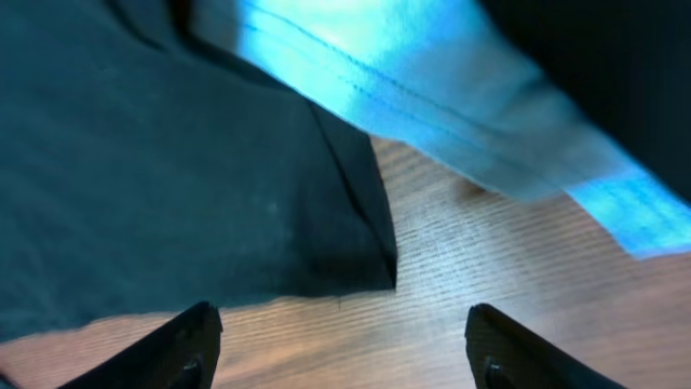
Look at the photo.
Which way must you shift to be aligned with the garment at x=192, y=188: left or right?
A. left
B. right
A. left
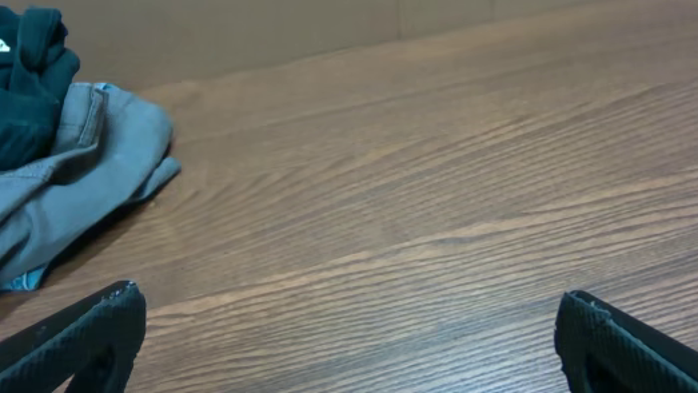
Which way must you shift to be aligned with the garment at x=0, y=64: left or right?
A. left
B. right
A. left
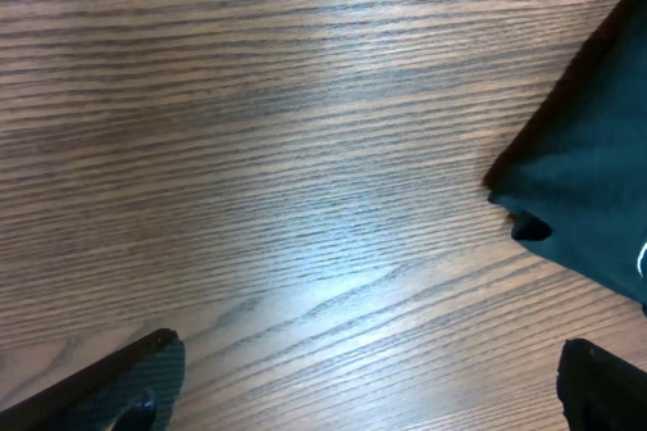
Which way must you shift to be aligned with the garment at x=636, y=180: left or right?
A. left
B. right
B. right
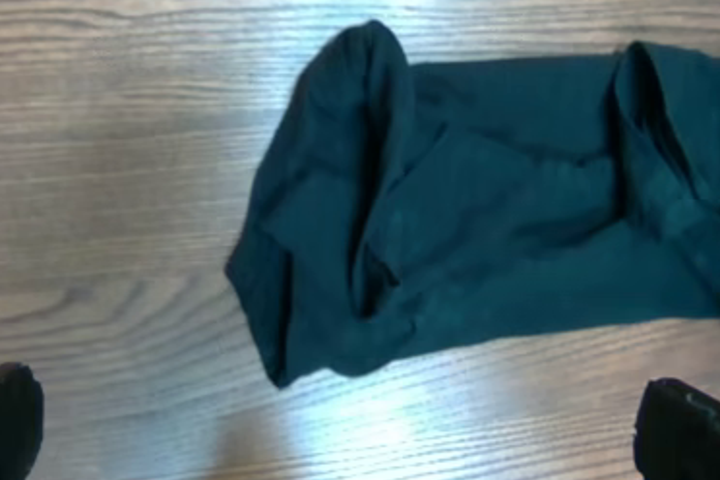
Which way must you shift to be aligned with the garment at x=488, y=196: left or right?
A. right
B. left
A. right
